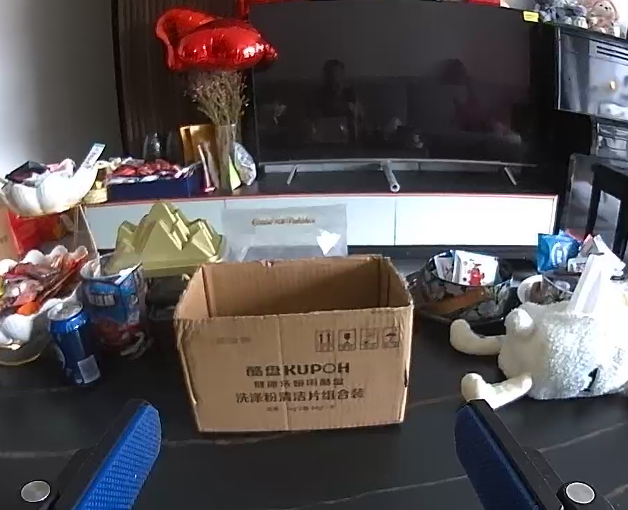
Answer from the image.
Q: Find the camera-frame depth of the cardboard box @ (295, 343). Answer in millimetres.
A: About 393 mm.
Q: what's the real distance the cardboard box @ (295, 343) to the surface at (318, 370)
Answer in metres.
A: About 0.038 m.
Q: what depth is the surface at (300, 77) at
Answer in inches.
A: About 64.6 in.
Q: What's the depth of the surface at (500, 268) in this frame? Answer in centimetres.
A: About 64.1 cm.
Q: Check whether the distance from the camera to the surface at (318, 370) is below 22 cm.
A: No.
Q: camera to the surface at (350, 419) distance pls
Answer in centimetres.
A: About 43.2 cm.
